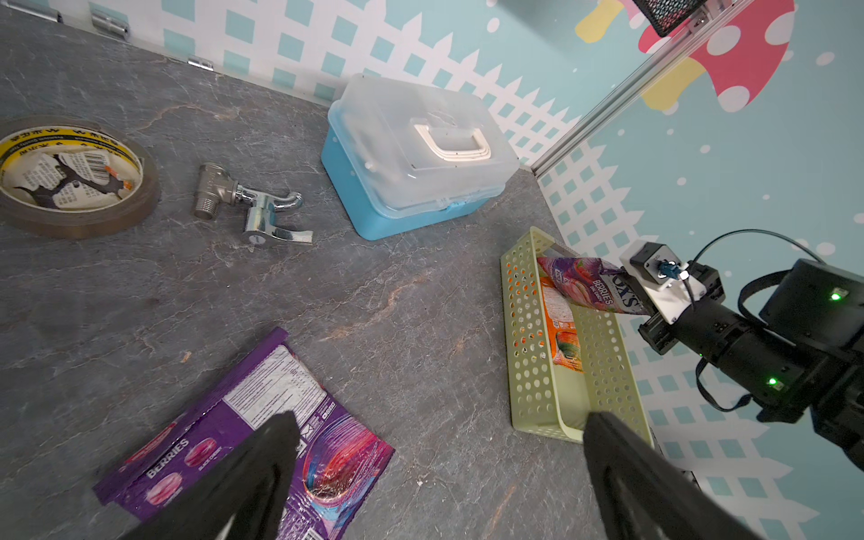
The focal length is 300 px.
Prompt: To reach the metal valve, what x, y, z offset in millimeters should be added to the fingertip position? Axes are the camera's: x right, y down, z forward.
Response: (-217, -119, 204)

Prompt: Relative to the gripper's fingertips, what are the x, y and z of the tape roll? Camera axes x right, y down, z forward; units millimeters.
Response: (-277, -82, 139)

